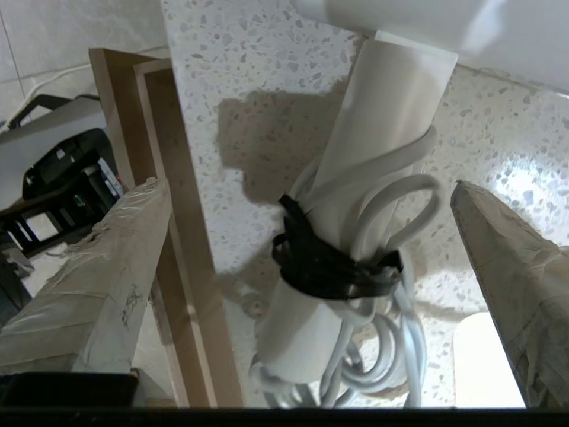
> From the black strap near x=333, y=266, how far is the spot at x=95, y=216? Answer in a sentence.
The straight-line distance between the black strap near x=333, y=266 and the spot at x=95, y=216 is 34.9 inches.
> From the spot at x=126, y=131, how far is the spot at x=454, y=118? Answer in a sentence.
The straight-line distance between the spot at x=126, y=131 and the spot at x=454, y=118 is 22.5 inches.
> From the spot at x=197, y=102, how far is the spot at x=294, y=222? Answer in a sentence.
The straight-line distance between the spot at x=197, y=102 and the spot at x=294, y=222 is 3.8 inches.
> From the spot at x=551, y=185, how far is the spot at x=200, y=42? Answer in a sentence.
The straight-line distance between the spot at x=551, y=185 and the spot at x=200, y=42 is 7.5 inches.
> From where this photo was taken, how far away is the spot at x=294, y=222? Answer in a sentence.
The camera depth at the spot at x=294, y=222 is 6.4 inches.
> How far does the black strap near x=333, y=266 lie from the point of view of this shot? Answer in a sentence.
The black strap near x=333, y=266 has a depth from the camera of 6.1 inches.
> Which would the camera see as farther away: the spot at x=454, y=118 or the spot at x=126, y=131? Answer in a sentence.
In terms of distance to the camera, between the spot at x=454, y=118 and the spot at x=126, y=131 the larger belongs to the spot at x=126, y=131.
> Distance from camera: which is greater, the spot at x=551, y=185 or the spot at x=95, y=216? Answer in a sentence.
Comparing the spot at x=551, y=185 with the spot at x=95, y=216, the object at greater depth is the spot at x=95, y=216.
